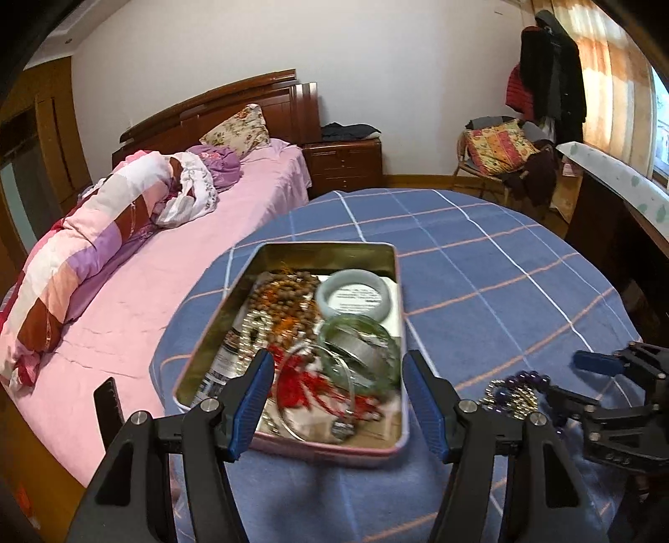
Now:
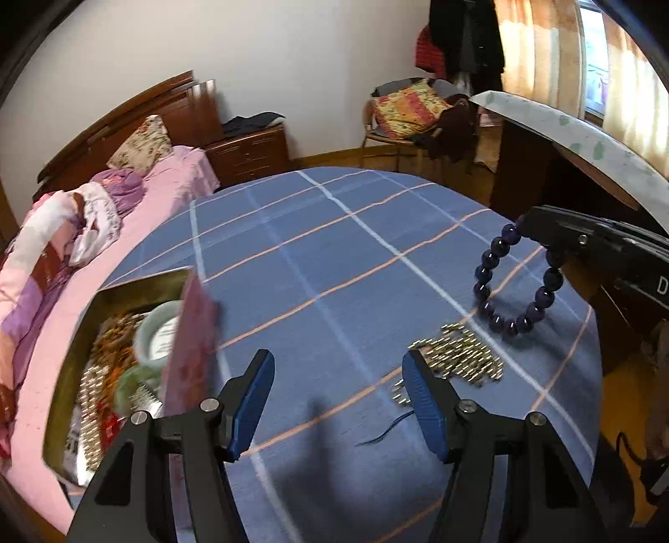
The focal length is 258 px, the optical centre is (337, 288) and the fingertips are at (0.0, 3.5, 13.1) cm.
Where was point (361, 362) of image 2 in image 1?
[514, 340]
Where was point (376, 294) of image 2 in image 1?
[516, 297]
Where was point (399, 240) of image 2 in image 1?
[524, 264]
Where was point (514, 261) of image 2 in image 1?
[596, 293]
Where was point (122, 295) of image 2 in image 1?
[290, 254]
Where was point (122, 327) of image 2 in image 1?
[296, 282]
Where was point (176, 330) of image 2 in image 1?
[395, 290]
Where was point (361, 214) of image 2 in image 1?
[496, 239]
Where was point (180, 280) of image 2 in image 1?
[368, 253]
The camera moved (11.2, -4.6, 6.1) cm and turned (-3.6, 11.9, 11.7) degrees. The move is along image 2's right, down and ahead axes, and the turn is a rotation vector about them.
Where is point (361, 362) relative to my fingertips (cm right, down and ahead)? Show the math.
In image 1: (514, 340)
Lens distortion: too large to triangulate
Depth ≈ 17.2 cm
Right of the camera ≈ 1.7 cm
Down from the camera ≈ 5.1 cm
From the fingertips = (right, down, depth) - fingertips = (1.7, 5.1, 17.2) - (0.0, 3.5, 13.1) = (1.7, 1.6, 4.1) cm
If I closed now, would that point be between the fingertips? no
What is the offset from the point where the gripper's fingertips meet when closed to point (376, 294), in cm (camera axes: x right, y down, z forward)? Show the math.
In image 1: (516, 297)
Lens distortion: too large to triangulate
Depth ≈ 21.2 cm
Right of the camera = (x - centre x) * depth / focal length = (376 - 337) * 21.2 / 258 = 3.2 cm
Down from the camera = (y - centre y) * depth / focal length = (294 - 288) * 21.2 / 258 = 0.5 cm
From the fingertips = (right, down, depth) - fingertips = (3.2, 0.5, 21.2) - (0.0, 3.5, 13.1) = (3.2, -3.0, 8.1) cm
If I closed now, would that point be between the fingertips? no
